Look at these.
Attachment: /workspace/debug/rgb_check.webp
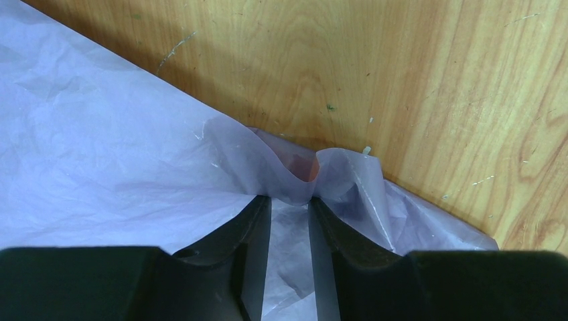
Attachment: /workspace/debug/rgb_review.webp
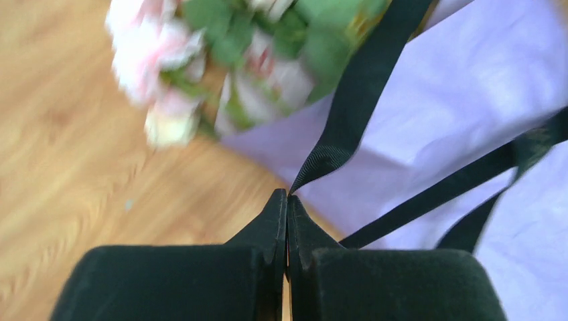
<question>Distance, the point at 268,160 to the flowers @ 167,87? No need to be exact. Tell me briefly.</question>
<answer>Roughly 4in.</answer>
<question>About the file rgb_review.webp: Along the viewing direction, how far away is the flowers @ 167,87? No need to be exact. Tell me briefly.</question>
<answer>Roughly 10in.</answer>
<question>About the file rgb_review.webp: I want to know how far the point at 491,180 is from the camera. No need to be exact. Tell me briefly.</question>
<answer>Roughly 10in.</answer>
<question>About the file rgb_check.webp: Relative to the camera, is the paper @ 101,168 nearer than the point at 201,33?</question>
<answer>no</answer>
